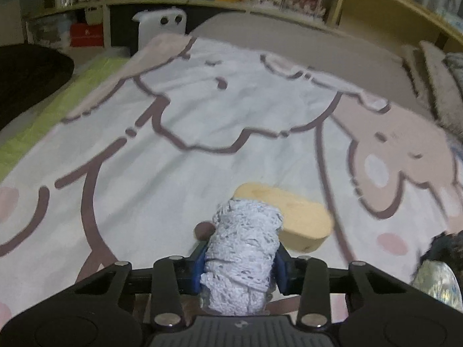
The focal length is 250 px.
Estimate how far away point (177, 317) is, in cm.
6.1
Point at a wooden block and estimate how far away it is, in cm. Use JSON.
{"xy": [308, 222], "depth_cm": 20.6}
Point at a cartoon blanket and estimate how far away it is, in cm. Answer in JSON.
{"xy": [197, 118], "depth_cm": 29.2}
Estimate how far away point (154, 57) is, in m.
0.383
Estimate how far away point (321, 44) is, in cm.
67.7
